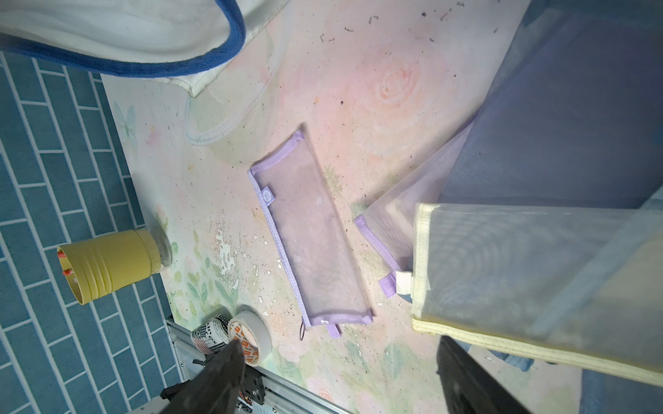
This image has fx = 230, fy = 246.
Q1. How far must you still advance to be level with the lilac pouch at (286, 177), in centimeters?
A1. About 22.8 cm, forward only.

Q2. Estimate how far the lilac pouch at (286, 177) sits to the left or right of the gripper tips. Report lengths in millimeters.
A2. My estimate is 64 mm left.

